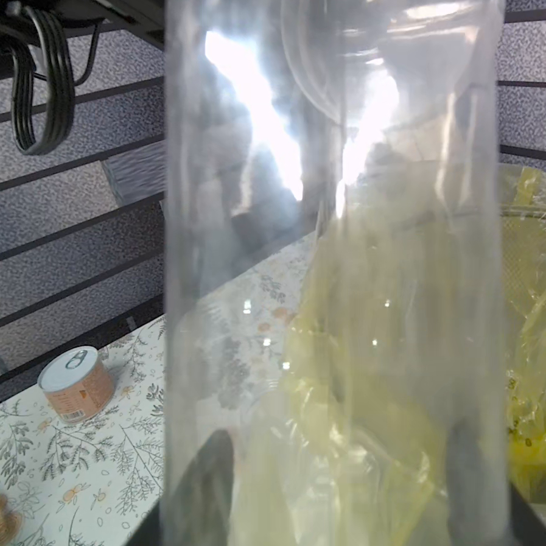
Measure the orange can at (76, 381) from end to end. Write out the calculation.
Physical size ~ 9.5 cm
Endpoints: (60, 355), (96, 414)
Size in pixels = sqrt((96 - 60)**2 + (414 - 355)**2) = 69 px
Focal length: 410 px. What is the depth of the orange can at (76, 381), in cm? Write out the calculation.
Depth = focal length * physical size / size in pixels = 410 * 9.5 / 69 = 56.4 cm
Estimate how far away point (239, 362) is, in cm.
5.7
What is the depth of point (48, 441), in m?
0.547
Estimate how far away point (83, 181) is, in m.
0.658
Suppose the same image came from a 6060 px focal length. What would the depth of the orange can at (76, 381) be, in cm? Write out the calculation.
Depth = focal length * physical size / size in pixels = 6060 * 9.5 / 69 = 834.3 cm
